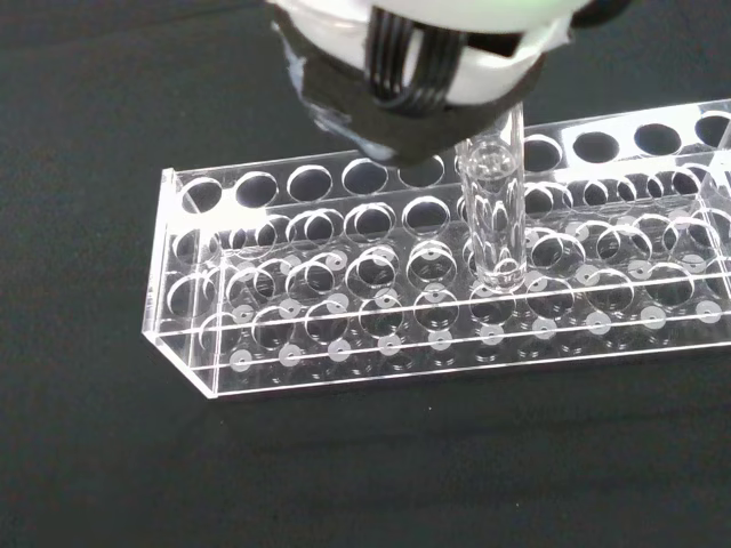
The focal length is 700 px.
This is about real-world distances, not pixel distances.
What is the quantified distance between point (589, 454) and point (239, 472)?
0.151 metres

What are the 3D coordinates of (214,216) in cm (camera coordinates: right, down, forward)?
(-6.7, -2.5, 30.1)

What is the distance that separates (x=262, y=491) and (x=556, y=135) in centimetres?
19.9

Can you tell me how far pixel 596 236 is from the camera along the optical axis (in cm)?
30.5

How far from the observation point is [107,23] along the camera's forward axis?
1.546 feet

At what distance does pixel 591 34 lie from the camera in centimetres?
40.6

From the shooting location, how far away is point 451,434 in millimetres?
306

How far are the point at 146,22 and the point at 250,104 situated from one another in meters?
0.112

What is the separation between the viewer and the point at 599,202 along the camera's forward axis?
1.081 ft

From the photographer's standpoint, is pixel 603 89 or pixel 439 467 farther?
pixel 603 89

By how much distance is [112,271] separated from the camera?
373 millimetres

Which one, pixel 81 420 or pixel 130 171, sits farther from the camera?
pixel 130 171

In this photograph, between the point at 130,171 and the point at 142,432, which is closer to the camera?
the point at 142,432

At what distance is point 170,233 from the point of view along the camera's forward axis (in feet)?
0.949

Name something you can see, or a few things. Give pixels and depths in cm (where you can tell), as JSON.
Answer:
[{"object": "rack", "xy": [343, 344], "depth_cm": 32.0}, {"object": "tube", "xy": [493, 218]}]

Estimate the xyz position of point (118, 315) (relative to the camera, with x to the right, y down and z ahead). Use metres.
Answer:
(-0.128, 0.021, 0.359)

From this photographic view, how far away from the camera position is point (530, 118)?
15.14 inches

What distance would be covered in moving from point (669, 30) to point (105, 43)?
349 millimetres
